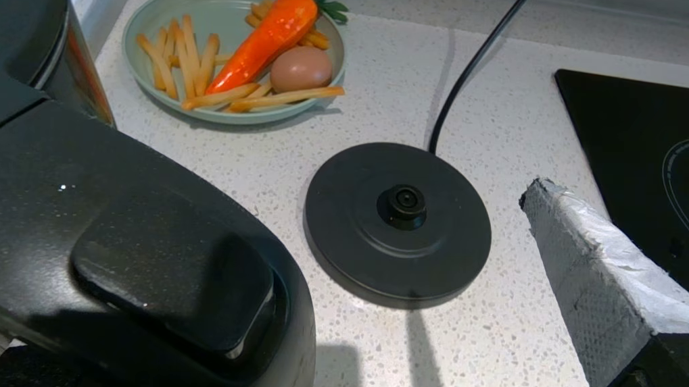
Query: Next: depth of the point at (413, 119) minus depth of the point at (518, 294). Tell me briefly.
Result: Roughly 91 millimetres.
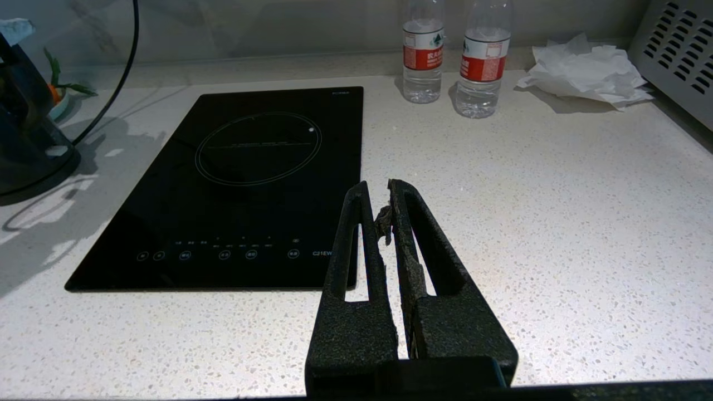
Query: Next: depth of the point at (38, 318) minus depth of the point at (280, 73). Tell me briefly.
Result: Roughly -332 millimetres.
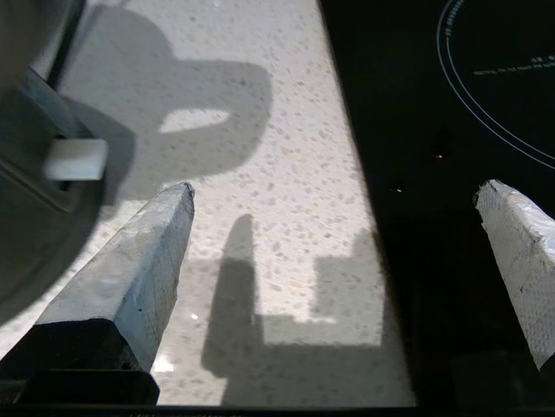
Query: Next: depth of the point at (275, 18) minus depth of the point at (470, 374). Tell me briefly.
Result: Roughly 107 millimetres.
